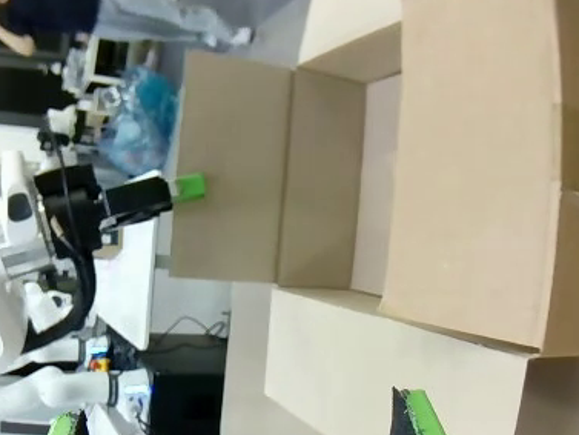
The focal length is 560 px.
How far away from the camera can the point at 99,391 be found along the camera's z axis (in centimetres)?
179.5

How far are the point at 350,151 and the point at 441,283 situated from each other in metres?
0.311

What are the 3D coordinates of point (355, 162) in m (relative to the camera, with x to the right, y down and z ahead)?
(0.078, -0.066, 0.659)

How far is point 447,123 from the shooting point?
0.374m

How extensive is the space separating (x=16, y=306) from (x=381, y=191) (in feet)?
1.394

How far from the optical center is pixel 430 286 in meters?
0.377

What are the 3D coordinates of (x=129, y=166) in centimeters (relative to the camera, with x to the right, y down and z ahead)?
(-138.6, -46.2, 477.4)

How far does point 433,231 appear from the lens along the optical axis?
0.381 meters

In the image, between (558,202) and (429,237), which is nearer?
(558,202)

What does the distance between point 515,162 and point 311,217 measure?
320mm

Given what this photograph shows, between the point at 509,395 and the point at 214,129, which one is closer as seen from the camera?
the point at 509,395

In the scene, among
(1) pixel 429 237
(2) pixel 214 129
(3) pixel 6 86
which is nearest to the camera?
(1) pixel 429 237

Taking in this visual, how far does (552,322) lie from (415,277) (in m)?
0.106

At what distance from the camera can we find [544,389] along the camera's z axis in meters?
0.407

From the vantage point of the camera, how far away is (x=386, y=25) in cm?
49.5

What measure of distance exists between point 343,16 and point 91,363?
2.243m

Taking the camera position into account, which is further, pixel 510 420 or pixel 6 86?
pixel 6 86

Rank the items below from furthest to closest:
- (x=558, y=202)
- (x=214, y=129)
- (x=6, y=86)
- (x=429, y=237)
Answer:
(x=6, y=86) > (x=214, y=129) > (x=429, y=237) > (x=558, y=202)

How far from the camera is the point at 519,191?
0.331 m

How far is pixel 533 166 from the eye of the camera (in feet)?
1.061

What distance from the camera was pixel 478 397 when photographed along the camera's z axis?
34.3 cm

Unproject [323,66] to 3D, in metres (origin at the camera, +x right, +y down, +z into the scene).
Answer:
(0.040, -0.168, 0.613)

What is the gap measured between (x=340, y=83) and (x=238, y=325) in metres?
0.468
